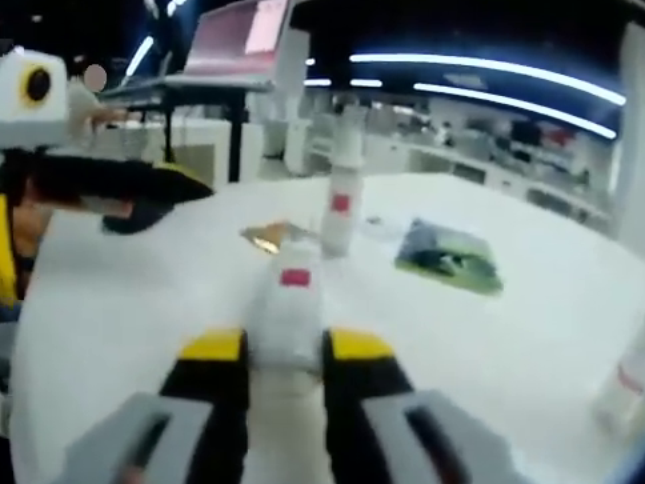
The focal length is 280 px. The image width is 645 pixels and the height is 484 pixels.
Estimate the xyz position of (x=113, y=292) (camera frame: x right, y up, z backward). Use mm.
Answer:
(-145, -41, -156)

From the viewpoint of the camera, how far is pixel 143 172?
0.503ft

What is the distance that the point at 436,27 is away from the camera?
2.976 m

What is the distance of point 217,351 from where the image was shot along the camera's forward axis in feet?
0.290

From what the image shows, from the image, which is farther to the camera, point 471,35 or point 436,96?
point 436,96

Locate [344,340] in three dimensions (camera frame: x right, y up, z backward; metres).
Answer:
(0.009, -0.039, -0.105)

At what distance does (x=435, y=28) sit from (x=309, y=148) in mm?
2769

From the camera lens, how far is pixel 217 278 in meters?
0.204

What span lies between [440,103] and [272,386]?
559.7 centimetres

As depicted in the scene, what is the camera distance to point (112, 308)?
0.142 meters

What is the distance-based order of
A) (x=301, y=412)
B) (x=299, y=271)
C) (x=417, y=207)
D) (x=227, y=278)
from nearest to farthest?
(x=301, y=412) < (x=299, y=271) < (x=227, y=278) < (x=417, y=207)

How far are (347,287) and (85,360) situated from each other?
192 millimetres

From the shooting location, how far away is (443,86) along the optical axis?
4258 millimetres

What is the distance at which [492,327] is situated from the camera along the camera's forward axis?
7.44 inches

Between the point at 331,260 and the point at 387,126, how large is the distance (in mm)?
5140

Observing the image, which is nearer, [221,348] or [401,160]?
[221,348]

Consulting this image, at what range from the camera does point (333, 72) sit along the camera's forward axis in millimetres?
4760
